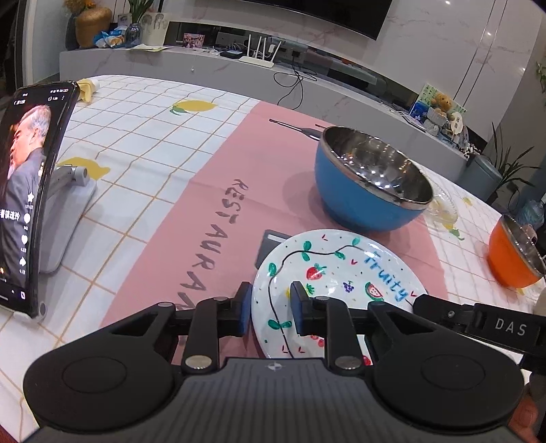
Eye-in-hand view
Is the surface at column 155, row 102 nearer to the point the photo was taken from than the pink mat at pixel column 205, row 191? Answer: No.
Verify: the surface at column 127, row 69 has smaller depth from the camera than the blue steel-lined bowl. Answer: No.
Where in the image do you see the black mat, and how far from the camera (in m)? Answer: Not in view.
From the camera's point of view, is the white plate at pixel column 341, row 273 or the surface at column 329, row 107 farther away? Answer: The surface at column 329, row 107.
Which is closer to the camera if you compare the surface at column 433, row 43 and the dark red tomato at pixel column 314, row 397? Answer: No dark red tomato in this image.
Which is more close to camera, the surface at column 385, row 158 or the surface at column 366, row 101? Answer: The surface at column 385, row 158.
